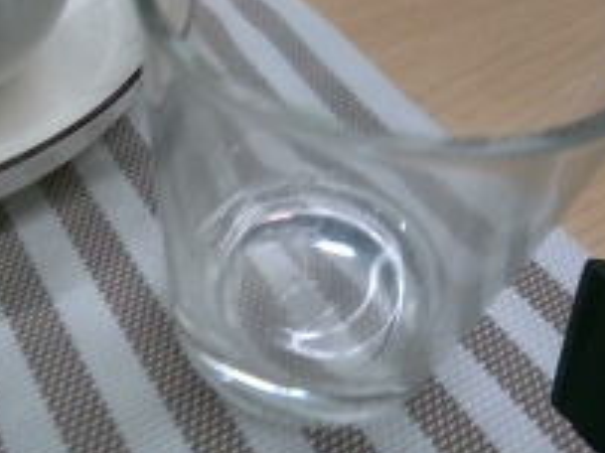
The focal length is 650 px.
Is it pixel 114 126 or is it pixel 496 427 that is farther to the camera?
pixel 114 126

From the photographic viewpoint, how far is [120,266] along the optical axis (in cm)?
15.8

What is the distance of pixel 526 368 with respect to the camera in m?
0.159

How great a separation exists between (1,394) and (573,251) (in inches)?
5.85

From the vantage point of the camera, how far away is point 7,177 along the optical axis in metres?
0.137

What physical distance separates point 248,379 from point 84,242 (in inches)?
2.51

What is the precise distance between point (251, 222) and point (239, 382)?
50 millimetres

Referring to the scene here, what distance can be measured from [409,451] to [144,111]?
0.123m

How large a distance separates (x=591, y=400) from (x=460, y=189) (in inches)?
1.44

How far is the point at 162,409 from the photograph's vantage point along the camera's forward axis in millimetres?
136

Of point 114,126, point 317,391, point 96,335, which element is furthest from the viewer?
point 114,126

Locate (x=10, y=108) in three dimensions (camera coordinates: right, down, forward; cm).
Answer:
(-8.6, -3.5, 18.2)

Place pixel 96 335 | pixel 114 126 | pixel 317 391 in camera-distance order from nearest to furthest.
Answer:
pixel 317 391
pixel 96 335
pixel 114 126

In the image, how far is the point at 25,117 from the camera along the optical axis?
0.593 feet

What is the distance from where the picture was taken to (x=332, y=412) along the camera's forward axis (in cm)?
13.1

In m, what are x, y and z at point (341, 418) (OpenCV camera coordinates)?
(0.008, 0.039, 0.135)

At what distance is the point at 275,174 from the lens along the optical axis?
3.18 inches

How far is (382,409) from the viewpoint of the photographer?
0.138m

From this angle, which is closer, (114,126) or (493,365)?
(493,365)

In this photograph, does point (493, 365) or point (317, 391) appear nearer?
point (317, 391)

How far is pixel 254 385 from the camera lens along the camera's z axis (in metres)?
0.125

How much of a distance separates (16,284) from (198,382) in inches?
2.04

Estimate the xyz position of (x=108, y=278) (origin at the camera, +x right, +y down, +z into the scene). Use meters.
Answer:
(-0.048, 0.013, 0.156)
